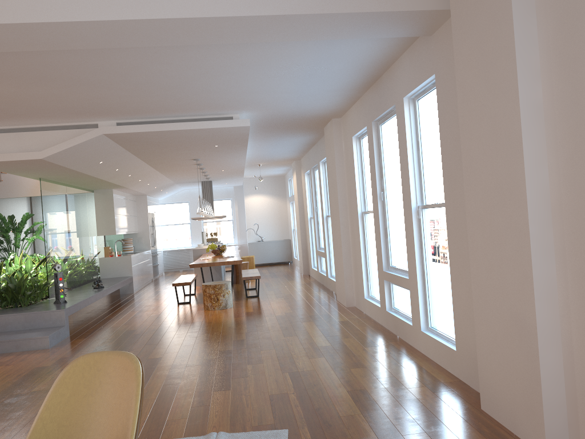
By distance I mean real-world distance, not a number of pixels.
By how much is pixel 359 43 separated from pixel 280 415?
2.93 meters

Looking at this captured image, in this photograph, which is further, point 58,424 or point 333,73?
point 333,73

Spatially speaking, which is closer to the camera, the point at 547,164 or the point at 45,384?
the point at 547,164

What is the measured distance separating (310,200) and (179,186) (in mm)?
4789

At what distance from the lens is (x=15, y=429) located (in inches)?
138

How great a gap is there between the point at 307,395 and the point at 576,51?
277 centimetres

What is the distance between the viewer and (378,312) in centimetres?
603

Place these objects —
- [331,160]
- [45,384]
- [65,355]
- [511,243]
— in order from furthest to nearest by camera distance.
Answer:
[331,160] > [65,355] > [45,384] > [511,243]

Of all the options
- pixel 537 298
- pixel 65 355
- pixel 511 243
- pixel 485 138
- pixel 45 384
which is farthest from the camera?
pixel 65 355

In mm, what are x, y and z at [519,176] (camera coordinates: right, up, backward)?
(1169, 220, -2615)

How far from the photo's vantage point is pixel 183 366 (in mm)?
4799

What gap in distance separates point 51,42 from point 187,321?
451 cm

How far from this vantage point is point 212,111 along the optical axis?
621 centimetres

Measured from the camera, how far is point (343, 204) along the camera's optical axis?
7.26 meters

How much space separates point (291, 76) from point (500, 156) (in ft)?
8.81

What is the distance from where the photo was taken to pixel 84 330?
6.99 metres

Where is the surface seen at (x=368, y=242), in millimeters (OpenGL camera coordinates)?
(981, -292, -6566)

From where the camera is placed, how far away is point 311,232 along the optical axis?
11347mm

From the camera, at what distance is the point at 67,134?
6.27 meters

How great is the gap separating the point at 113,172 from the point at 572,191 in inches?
305

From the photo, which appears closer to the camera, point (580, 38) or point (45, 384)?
point (580, 38)

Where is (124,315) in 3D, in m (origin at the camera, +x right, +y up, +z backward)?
(-2.68, -1.52, -8.06)

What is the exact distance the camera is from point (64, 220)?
349 inches
